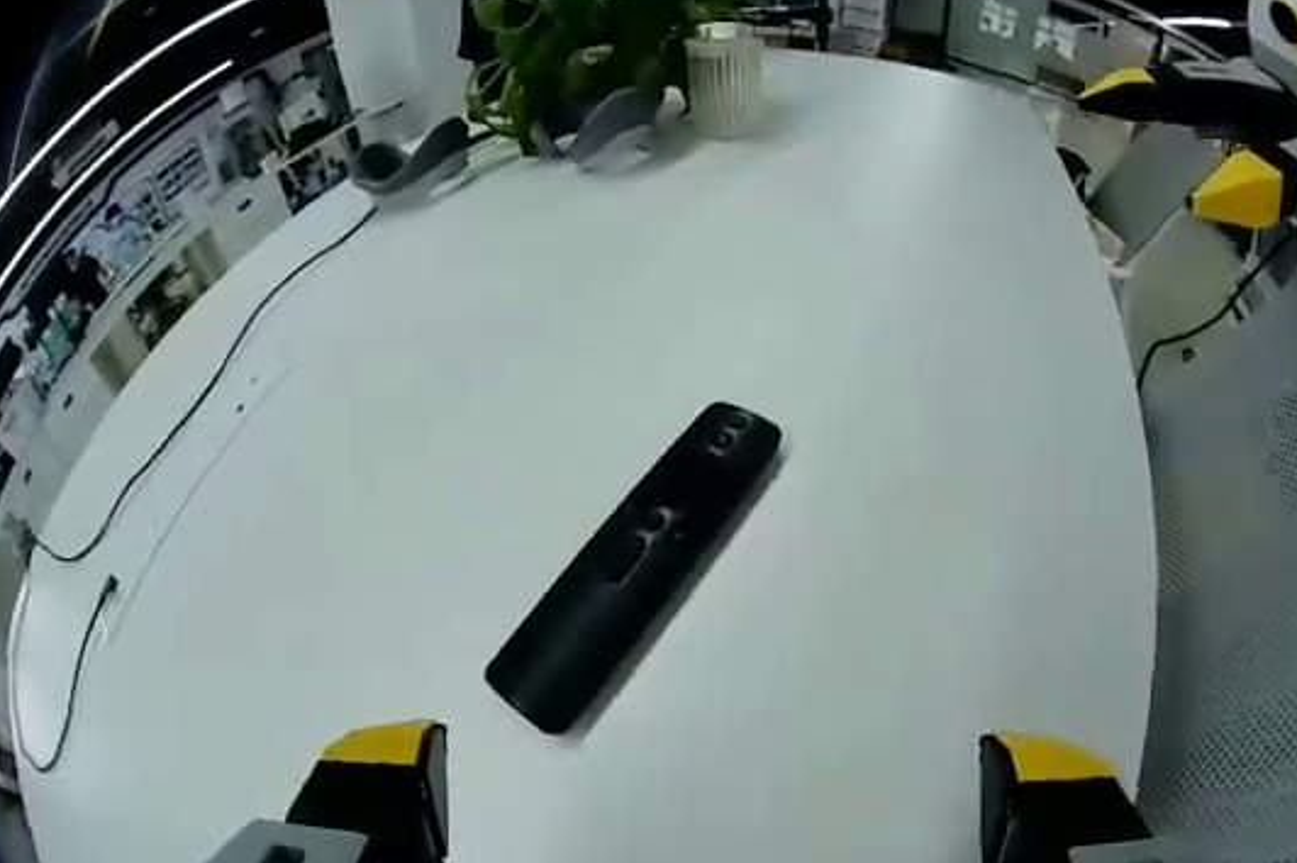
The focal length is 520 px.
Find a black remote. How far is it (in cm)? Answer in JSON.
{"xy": [566, 649], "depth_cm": 16.4}
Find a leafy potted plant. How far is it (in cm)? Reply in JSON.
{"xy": [574, 64], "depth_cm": 40.3}
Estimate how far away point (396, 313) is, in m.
0.316
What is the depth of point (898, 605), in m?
0.181
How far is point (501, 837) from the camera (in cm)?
13.4
